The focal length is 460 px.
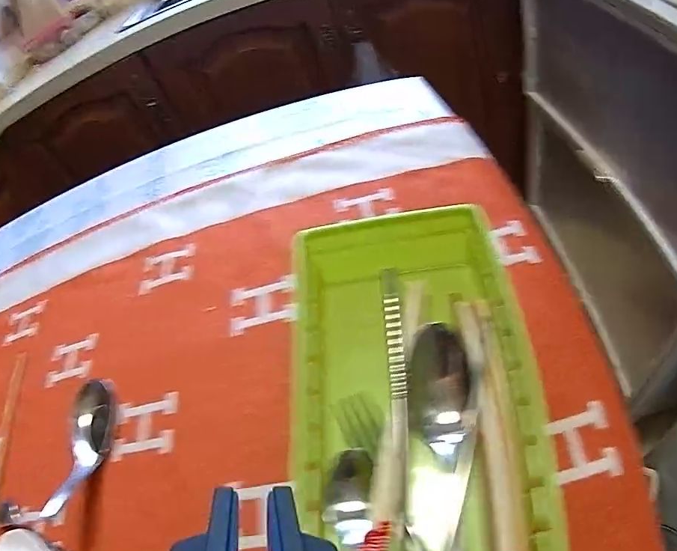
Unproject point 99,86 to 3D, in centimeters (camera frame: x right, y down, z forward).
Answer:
(-43.9, -40.1, 76.4)

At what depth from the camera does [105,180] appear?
53.3cm

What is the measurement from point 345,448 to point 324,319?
8.9 cm

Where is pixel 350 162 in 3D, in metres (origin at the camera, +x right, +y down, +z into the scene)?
(0.014, -0.104, 0.414)

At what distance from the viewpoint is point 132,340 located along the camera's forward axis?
0.328 metres

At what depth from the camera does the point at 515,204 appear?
34.1cm

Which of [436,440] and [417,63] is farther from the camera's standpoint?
[417,63]

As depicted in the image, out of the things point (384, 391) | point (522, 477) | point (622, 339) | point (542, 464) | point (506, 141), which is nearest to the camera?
point (542, 464)

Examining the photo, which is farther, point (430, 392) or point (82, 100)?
point (82, 100)

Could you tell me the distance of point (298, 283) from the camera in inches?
10.38

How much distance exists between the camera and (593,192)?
2.505 ft

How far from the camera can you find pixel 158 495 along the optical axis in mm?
237

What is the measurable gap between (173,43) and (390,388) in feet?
2.556

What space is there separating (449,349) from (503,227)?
0.433 feet

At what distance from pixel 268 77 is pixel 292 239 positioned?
24.13 inches

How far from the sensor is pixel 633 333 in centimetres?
70.2

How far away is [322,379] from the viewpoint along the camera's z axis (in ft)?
0.848
